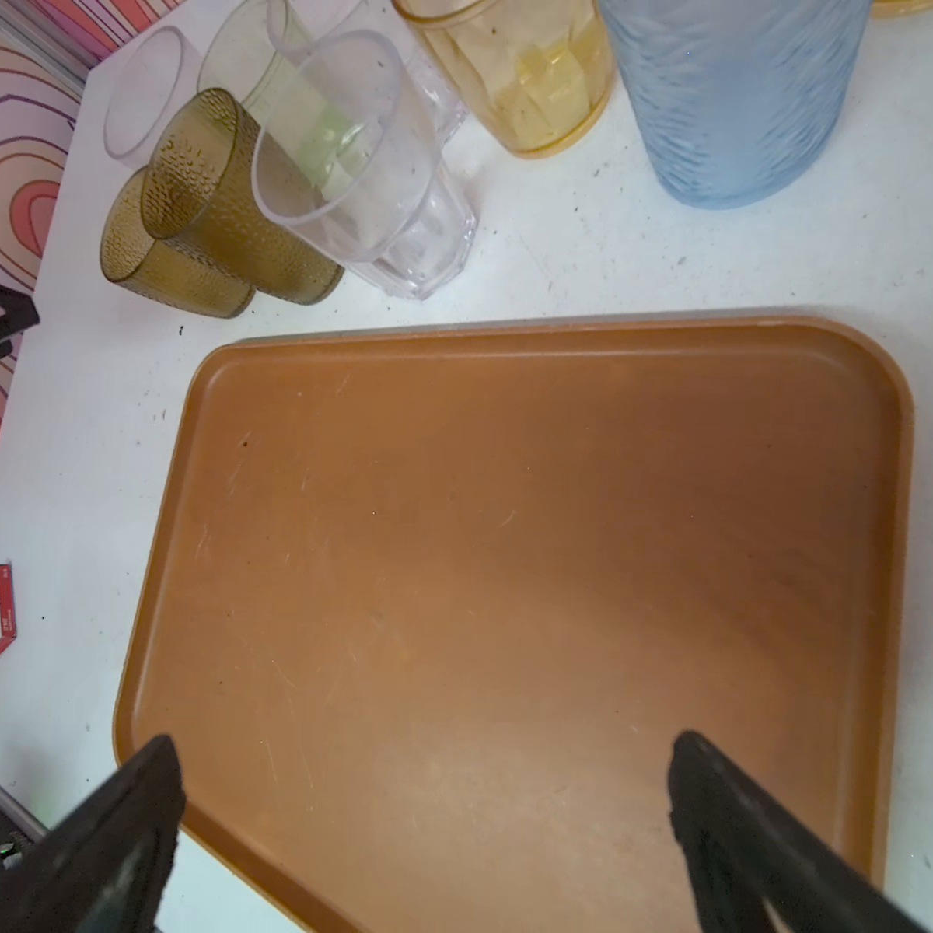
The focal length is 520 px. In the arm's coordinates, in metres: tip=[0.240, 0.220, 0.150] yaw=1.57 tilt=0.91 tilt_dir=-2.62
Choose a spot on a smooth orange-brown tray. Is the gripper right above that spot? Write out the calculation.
Smooth orange-brown tray: at (511, 552)
Where the gripper would land: (595, 689)
Error right in the picture ≈ -0.031 m
Error up in the picture ≈ 0.052 m
Picture right, in the arm's axes = (cos(yaw), sin(yaw)) = (cos(1.57), sin(1.57)) = (0.001, 1.000)
Picture up, in the arm's axes = (-sin(yaw), cos(yaw)) = (-1.000, 0.001)
Move = error right × picture right + error up × picture up = -0.031 × (0.001, 1.000) + 0.052 × (-1.000, 0.001) = (-0.052, -0.031) m
Target = tip + move = (0.240, 0.220) + (-0.052, -0.031) = (0.188, 0.189) m
Distance to move = √((-0.052)² + (-0.031)²) = 0.061 m
Lined up (within 0.02 m)? 0.061 ≥ 0.02, so no
